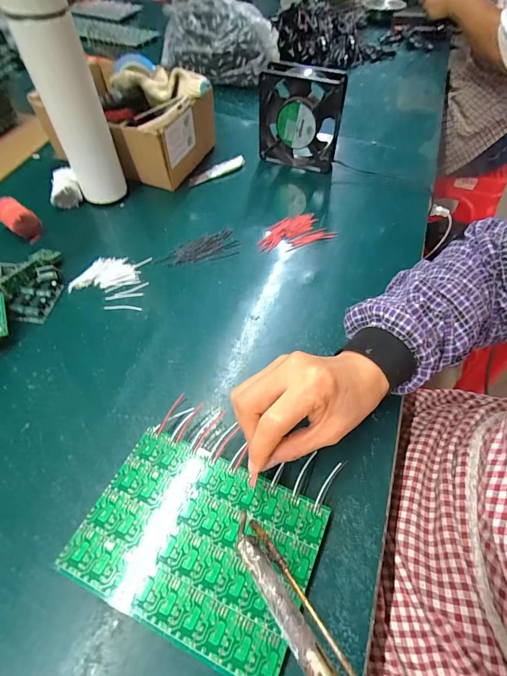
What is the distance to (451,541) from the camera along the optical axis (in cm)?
27.5

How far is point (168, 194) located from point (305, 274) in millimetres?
265

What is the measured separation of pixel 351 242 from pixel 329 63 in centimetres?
65.8

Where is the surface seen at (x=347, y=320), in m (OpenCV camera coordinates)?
(0.093, -0.016, 0.328)

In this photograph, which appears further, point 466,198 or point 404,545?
point 466,198

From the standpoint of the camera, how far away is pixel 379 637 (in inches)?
10.76

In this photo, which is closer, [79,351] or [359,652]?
[359,652]

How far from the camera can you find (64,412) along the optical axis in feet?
1.04

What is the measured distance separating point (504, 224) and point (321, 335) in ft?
0.66

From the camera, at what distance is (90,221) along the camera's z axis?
1.649 ft

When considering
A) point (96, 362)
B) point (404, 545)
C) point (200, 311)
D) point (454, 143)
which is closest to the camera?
point (404, 545)

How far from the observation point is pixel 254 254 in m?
0.45

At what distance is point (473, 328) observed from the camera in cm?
29.5

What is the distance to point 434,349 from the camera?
281 millimetres

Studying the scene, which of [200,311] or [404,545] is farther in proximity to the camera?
[200,311]

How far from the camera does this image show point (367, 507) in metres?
0.26

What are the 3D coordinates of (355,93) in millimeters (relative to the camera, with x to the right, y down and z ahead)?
(223, -524, 766)

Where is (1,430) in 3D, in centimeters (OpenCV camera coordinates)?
(-22.8, 8.5, 30.5)

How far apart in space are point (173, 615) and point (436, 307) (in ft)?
1.03

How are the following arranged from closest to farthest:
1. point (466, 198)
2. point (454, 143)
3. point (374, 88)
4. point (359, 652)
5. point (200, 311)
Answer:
point (359, 652) → point (200, 311) → point (374, 88) → point (454, 143) → point (466, 198)

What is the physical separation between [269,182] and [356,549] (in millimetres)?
536

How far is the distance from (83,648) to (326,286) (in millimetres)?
392

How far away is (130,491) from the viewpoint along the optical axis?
0.851ft
